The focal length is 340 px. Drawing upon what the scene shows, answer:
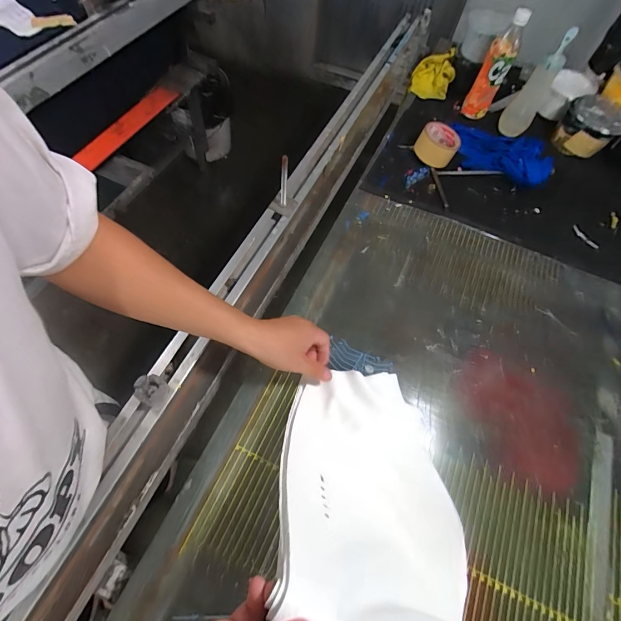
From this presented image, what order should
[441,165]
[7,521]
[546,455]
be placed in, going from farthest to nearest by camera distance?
[441,165], [546,455], [7,521]

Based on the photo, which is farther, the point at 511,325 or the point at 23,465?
the point at 511,325

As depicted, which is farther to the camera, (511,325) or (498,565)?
(511,325)

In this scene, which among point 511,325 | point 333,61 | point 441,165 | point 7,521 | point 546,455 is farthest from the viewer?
point 333,61

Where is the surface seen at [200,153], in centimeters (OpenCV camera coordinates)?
(-55.9, -79.8, 174.5)

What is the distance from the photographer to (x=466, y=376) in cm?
56.8

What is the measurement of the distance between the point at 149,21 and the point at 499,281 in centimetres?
118.9

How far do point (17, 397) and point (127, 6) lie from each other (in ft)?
3.951

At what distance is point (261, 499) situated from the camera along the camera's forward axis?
0.466m

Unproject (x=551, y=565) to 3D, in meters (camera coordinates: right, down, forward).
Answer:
(0.319, 0.338, 0.457)

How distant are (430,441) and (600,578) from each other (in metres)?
0.264

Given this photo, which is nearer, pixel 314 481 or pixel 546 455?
pixel 314 481

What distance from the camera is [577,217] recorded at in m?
0.763

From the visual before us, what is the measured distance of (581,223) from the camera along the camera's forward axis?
2.500ft

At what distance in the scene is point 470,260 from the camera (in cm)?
66.9

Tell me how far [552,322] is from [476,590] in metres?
0.446

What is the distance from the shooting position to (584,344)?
610 mm

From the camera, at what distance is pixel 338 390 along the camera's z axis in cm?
52.4

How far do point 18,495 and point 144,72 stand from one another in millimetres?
1452

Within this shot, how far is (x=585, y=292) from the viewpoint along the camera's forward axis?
25.92 inches

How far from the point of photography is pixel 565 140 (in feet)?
2.698

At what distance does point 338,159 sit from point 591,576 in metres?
0.818

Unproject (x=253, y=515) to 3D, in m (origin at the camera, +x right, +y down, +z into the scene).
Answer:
(-0.076, 0.274, 0.458)
